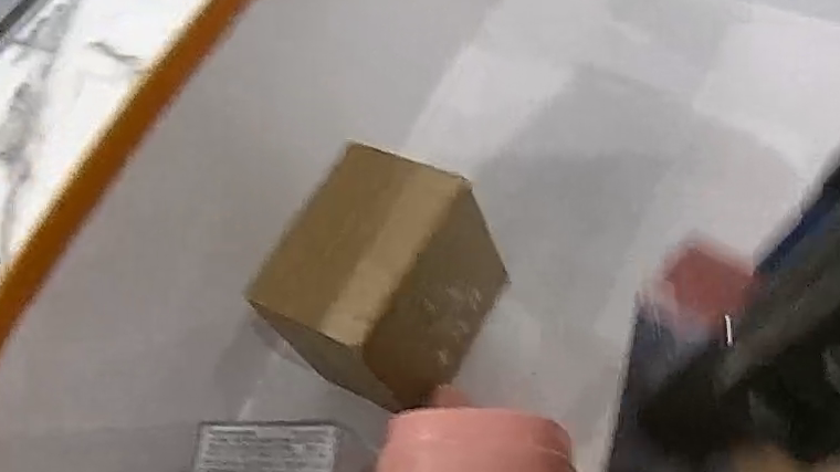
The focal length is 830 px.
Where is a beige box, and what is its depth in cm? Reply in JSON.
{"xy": [384, 280], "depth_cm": 22.2}
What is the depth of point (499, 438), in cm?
19.9
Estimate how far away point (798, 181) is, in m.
0.255
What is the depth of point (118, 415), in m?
0.235
